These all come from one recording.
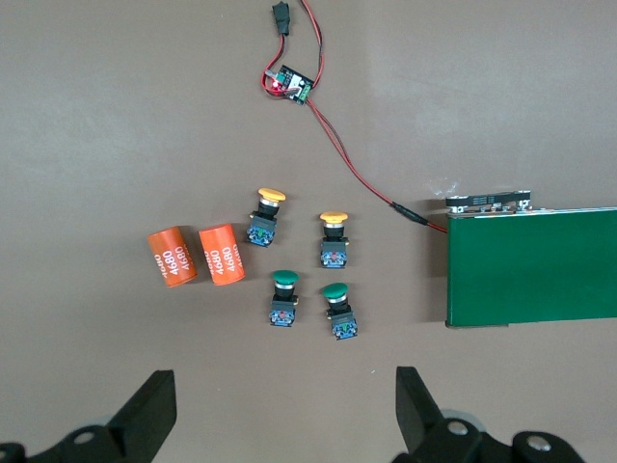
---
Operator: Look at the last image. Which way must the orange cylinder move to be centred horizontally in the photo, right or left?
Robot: Right
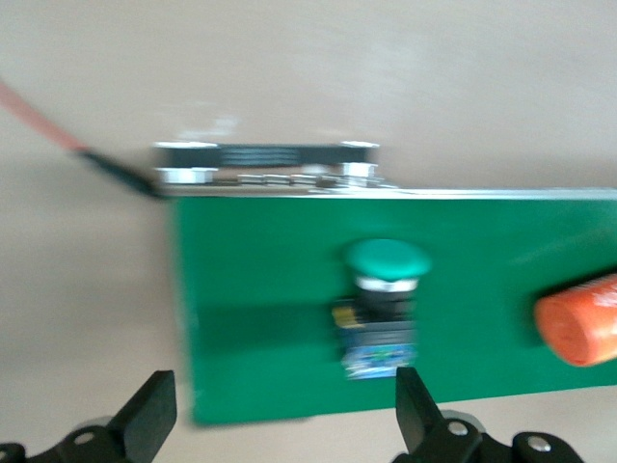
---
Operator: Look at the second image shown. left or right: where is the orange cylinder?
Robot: Right
